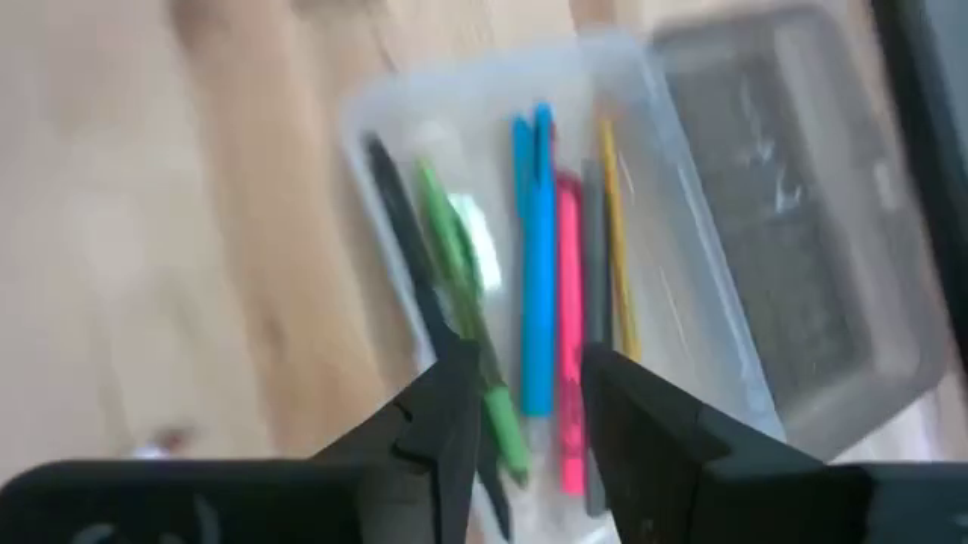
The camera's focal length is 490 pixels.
Query: How far are you from the supply box at pixel (528,272)? Measure from the fingertips.
a. 10.1 centimetres
b. 6.9 centimetres
Result: a.
